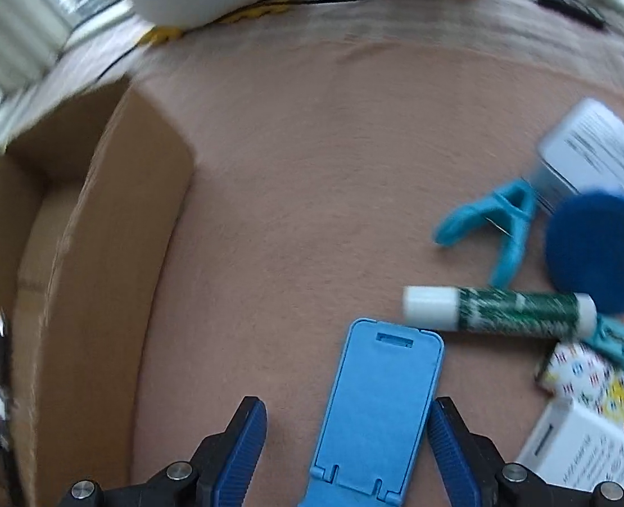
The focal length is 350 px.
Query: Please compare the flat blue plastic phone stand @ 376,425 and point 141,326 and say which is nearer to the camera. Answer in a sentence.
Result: Comparing the flat blue plastic phone stand @ 376,425 with point 141,326, the nearer to the camera is the flat blue plastic phone stand @ 376,425.
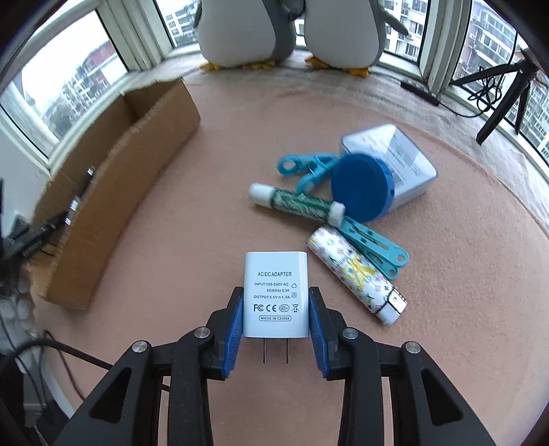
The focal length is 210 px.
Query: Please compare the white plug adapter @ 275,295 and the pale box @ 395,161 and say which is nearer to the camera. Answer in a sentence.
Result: Comparing the white plug adapter @ 275,295 with the pale box @ 395,161, the nearer to the camera is the white plug adapter.
